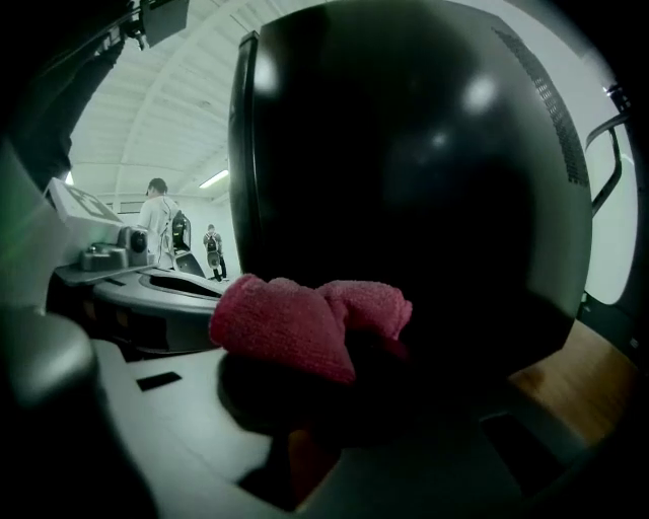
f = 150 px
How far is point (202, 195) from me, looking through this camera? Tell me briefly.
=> Point (202, 195) lies at roughly 150.6 inches from the camera.
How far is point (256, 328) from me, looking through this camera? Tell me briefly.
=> Point (256, 328) lies at roughly 2.4 inches from the camera.
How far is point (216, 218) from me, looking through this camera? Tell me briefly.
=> Point (216, 218) lies at roughly 167.0 inches from the camera.
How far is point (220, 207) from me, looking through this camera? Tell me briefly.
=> Point (220, 207) lies at roughly 173.8 inches from the camera.
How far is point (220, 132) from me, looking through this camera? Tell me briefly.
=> Point (220, 132) lies at roughly 74.5 inches from the camera.
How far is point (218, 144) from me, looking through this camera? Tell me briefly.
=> Point (218, 144) lies at roughly 85.8 inches from the camera.
